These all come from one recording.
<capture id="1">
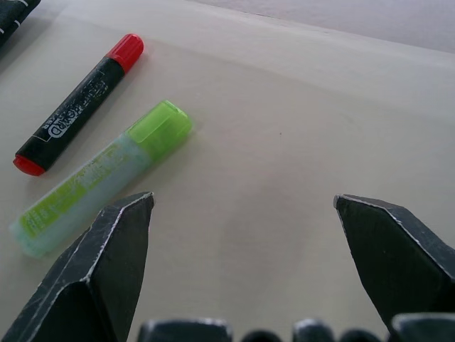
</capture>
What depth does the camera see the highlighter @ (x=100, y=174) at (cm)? 16.3
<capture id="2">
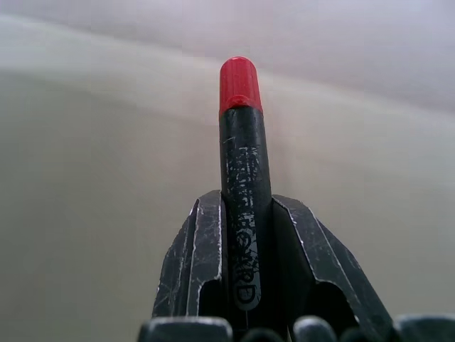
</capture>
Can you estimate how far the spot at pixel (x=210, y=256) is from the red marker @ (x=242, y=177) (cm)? 3.3
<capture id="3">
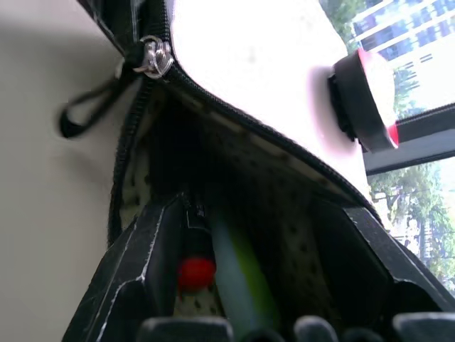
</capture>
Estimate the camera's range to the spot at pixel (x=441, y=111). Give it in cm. 79.1
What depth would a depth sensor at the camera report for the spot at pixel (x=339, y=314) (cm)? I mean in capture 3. 8.1
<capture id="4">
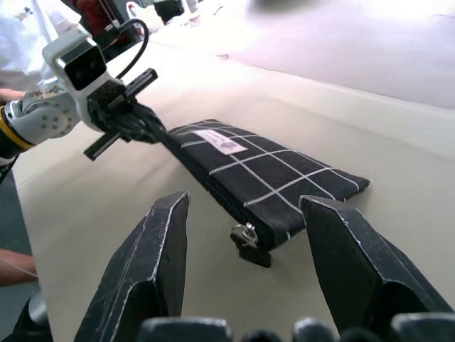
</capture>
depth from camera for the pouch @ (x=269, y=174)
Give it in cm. 20.5
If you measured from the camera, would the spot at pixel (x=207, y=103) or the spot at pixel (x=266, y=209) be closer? spot at pixel (x=266, y=209)
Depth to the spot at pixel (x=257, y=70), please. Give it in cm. 40.8
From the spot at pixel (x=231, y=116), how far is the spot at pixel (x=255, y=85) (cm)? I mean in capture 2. 2.1
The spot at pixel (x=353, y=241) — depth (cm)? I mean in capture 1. 9.1
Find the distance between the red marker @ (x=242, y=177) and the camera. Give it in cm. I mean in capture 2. 8.8
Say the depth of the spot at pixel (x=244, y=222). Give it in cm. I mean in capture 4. 17.0
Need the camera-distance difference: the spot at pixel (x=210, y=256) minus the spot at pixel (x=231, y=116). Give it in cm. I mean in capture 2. -4.1
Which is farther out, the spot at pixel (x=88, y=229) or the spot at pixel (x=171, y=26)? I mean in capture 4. spot at pixel (x=171, y=26)
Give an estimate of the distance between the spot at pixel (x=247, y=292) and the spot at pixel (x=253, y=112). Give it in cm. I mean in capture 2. 6.2
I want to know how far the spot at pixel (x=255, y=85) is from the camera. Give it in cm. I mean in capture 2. 11.4
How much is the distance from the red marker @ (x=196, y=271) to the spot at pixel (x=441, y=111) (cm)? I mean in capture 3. 95.6
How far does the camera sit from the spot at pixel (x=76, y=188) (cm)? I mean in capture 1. 16.1
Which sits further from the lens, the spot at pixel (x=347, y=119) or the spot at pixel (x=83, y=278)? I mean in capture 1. spot at pixel (x=347, y=119)
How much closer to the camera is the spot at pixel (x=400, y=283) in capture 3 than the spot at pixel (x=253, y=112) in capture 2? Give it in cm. 4.6
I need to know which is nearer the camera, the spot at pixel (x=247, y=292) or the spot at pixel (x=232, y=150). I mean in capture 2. spot at pixel (x=247, y=292)
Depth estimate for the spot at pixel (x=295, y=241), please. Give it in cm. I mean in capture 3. 10.6
